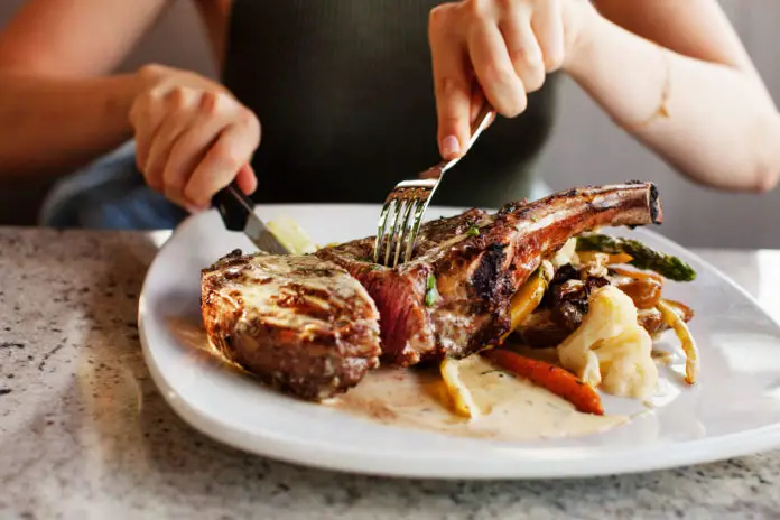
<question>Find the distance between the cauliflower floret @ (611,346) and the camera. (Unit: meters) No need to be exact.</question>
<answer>0.62</answer>
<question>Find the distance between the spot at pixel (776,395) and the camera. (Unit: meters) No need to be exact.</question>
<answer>0.61</answer>
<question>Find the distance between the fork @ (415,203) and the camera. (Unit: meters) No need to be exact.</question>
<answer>0.65</answer>
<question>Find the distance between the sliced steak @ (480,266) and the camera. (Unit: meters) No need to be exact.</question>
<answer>0.62</answer>
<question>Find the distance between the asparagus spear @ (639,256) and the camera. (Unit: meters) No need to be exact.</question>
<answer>0.72</answer>
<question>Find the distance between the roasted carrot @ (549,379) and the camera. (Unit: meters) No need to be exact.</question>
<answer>0.60</answer>
